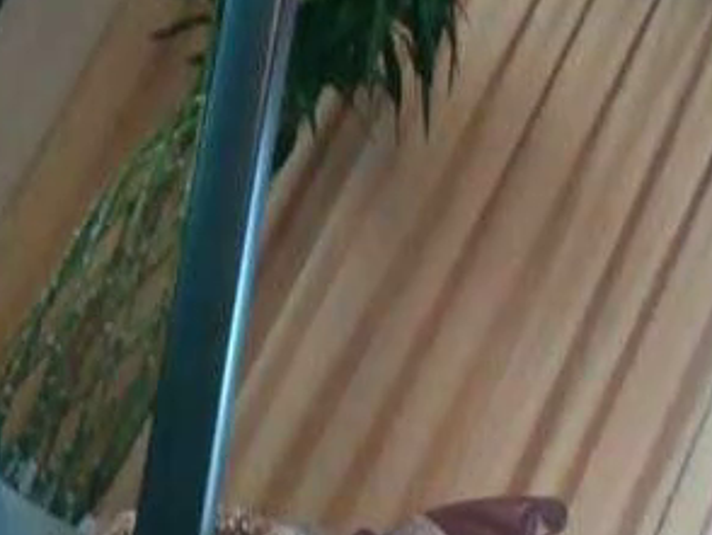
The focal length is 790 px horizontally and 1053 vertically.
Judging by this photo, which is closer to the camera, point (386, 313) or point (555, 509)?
point (555, 509)

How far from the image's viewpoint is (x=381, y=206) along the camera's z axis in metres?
2.446

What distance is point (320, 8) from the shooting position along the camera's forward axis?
1807 millimetres

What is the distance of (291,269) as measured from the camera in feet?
7.913

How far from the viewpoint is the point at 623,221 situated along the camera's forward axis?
7.724 ft

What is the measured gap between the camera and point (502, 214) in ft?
7.875

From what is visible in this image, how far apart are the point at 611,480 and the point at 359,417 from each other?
73.0 cm

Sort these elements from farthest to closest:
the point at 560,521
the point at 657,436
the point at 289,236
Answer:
1. the point at 289,236
2. the point at 657,436
3. the point at 560,521

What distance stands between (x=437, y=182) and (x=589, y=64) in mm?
578

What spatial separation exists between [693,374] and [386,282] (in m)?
0.929

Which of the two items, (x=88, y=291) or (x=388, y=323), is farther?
(x=388, y=323)

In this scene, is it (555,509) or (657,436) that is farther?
(657,436)

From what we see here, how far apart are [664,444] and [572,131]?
78.0 cm

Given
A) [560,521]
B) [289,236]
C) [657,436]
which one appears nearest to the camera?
[560,521]

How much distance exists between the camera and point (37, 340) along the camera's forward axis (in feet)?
5.636

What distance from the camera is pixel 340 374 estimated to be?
229.8 cm

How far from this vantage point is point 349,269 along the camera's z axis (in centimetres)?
239.4

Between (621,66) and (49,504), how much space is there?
6.203 ft

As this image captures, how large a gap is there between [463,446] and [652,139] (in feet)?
3.101

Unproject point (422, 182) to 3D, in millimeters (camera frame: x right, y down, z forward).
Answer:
(214, -193, 2455)

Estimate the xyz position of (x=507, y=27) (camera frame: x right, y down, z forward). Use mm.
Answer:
(499, -580, 2573)

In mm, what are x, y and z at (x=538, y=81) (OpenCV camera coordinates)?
(589, -443, 2507)

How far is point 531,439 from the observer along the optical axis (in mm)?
2204
